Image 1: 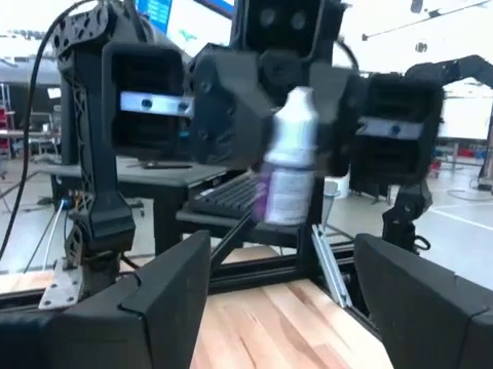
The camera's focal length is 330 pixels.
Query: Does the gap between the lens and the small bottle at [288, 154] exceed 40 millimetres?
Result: Yes
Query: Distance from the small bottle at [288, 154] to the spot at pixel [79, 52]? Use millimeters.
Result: 426 millimetres
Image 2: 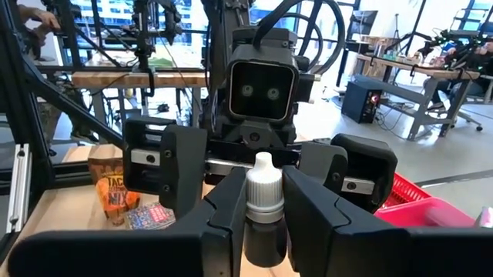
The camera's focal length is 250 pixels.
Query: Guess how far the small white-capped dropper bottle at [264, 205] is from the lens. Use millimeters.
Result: 92 millimetres
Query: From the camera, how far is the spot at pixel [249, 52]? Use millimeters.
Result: 174 millimetres
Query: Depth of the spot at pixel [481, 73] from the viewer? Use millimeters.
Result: 3000 millimetres
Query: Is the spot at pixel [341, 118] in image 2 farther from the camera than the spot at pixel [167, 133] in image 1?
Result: Yes
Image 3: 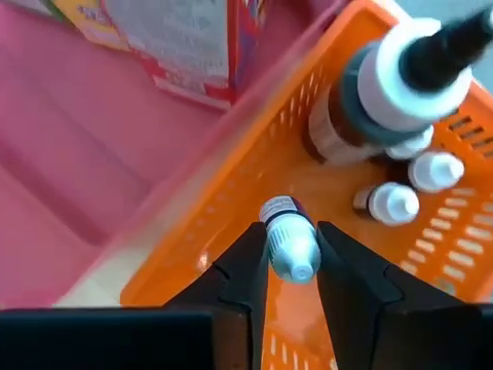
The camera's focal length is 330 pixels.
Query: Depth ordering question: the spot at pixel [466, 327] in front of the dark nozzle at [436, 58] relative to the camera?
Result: Yes
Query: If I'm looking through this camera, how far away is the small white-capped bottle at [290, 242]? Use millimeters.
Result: 93 millimetres
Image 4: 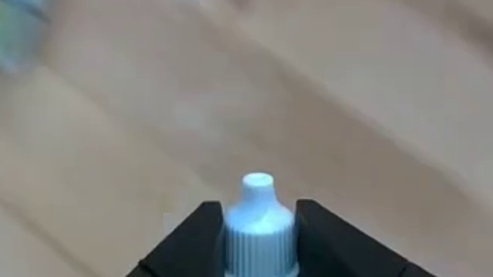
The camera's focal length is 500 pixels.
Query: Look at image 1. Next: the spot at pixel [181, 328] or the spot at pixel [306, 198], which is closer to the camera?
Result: The spot at pixel [181, 328]
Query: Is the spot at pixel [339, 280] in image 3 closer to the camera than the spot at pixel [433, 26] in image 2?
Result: Yes
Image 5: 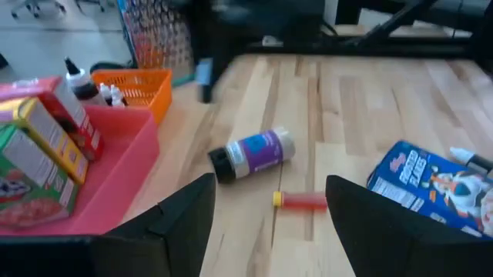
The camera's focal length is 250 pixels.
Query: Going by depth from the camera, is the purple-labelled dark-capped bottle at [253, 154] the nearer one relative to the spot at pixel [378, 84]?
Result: Yes
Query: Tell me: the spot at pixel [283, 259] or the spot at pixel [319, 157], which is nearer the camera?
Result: The spot at pixel [283, 259]
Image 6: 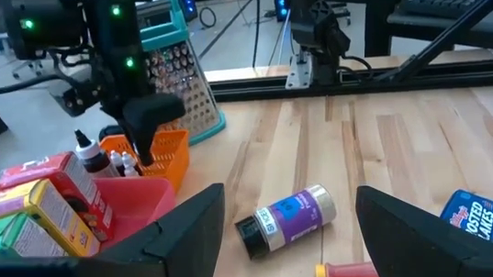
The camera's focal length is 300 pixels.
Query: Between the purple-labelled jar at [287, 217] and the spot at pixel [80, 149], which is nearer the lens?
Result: The purple-labelled jar at [287, 217]
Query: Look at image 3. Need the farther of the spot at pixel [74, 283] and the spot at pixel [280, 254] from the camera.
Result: The spot at pixel [74, 283]
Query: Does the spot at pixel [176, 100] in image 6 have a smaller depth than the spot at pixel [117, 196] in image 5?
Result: No
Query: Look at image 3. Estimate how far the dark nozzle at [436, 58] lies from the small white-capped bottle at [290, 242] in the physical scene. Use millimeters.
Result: 58 millimetres
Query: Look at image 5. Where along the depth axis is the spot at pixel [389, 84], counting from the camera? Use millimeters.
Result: 472 millimetres
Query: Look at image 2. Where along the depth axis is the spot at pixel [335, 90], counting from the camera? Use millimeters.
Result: 4421 millimetres
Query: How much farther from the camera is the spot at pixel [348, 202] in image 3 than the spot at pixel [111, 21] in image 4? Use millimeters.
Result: 25 millimetres
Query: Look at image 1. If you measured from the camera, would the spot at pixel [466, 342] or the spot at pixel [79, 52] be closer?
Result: The spot at pixel [466, 342]
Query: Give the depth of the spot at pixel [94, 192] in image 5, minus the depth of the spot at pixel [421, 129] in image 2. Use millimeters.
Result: -2972 millimetres
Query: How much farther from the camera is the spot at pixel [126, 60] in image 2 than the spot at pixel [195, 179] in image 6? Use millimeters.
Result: 1191 millimetres
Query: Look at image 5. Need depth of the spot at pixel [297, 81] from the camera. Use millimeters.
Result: 496 millimetres
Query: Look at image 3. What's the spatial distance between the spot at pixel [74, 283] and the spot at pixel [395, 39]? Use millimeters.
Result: 185 millimetres
